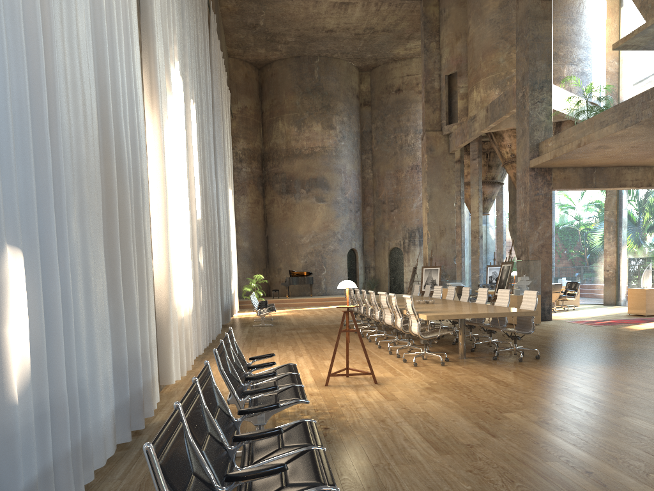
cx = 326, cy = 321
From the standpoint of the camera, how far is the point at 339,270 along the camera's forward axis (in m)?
27.4

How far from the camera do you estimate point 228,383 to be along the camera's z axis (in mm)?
4192

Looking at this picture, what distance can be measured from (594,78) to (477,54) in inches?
144

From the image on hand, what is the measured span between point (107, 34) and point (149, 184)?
2327 millimetres

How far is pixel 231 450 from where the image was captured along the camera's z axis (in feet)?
9.94

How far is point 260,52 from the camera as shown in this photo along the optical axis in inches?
1011

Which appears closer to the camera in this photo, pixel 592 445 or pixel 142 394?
pixel 592 445

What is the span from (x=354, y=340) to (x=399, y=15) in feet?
55.2

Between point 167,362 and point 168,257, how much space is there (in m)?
1.27

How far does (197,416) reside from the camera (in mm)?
2722

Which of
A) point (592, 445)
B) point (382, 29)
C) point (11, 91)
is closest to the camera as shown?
point (11, 91)

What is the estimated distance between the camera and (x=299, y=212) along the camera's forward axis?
26.9m

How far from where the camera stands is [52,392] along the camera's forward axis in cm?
308

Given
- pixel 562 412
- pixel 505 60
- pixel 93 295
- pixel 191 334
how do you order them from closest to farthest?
1. pixel 93 295
2. pixel 562 412
3. pixel 191 334
4. pixel 505 60

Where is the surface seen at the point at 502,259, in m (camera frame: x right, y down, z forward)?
(7.89, -2.76, 25.16)

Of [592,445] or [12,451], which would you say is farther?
[592,445]

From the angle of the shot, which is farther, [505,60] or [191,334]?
[505,60]

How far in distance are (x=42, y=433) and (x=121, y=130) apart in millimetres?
2727

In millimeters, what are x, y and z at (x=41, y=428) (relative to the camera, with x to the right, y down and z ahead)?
(-1481, 555, 2909)

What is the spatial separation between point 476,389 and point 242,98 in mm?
23876

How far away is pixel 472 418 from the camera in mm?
5173

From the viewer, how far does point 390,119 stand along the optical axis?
90.6ft

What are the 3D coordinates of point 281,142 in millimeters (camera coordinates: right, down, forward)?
(-2192, -8565, 26946)
